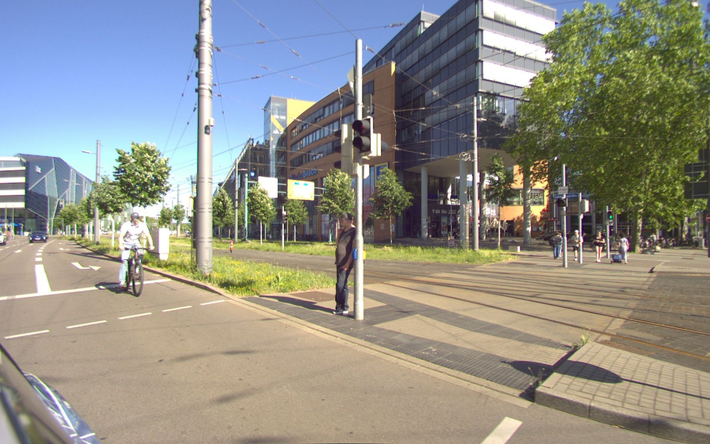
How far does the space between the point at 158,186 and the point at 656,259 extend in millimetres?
31442

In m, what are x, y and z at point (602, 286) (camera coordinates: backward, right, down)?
(-11.25, 7.73, 1.94)

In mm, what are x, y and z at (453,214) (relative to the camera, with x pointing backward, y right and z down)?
(-52093, 14669, -835)

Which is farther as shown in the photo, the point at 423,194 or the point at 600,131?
the point at 423,194

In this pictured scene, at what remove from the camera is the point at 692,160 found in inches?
1177

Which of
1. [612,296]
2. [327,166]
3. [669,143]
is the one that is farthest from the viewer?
[327,166]

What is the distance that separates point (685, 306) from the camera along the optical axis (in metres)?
8.14

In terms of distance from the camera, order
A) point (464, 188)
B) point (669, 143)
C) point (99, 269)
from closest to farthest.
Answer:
point (99, 269) < point (669, 143) < point (464, 188)

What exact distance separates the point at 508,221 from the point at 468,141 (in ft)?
176

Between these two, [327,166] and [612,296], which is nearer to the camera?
[612,296]

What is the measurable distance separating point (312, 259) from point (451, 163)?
28413 millimetres

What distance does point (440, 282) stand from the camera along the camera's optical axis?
12352 mm

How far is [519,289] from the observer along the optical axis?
10617mm

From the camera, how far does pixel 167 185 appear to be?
807 inches

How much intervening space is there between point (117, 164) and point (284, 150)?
2402 inches

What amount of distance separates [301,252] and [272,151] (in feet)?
184

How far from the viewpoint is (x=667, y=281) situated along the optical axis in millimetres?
12314

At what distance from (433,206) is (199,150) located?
42748 millimetres

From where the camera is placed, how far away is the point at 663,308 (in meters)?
7.97

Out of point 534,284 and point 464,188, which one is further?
point 464,188

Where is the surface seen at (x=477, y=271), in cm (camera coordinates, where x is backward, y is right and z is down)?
(-1567, 546, 210)

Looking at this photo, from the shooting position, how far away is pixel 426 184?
4752 centimetres

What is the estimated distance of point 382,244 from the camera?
4737 centimetres
